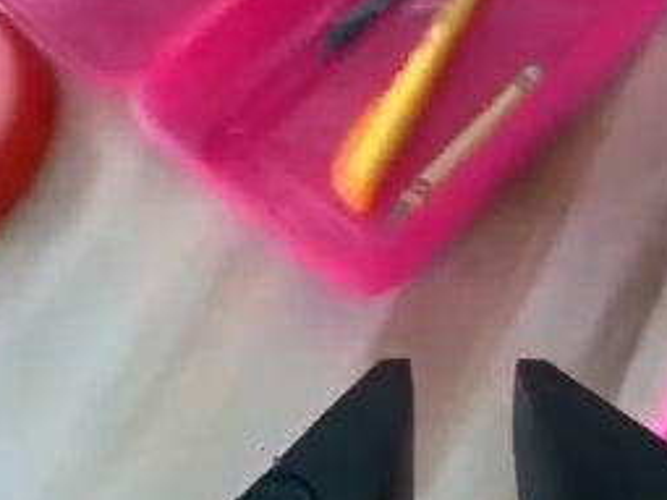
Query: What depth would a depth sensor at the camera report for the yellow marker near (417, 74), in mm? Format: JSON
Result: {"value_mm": 350}
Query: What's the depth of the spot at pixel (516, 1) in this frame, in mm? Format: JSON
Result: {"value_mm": 366}
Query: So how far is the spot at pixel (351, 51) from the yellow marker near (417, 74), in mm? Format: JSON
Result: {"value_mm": 38}
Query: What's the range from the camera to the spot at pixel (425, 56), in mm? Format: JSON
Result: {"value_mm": 353}
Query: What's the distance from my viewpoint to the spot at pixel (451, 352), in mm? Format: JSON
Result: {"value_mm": 307}
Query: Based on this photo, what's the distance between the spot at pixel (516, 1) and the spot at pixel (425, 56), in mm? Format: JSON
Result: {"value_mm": 52}
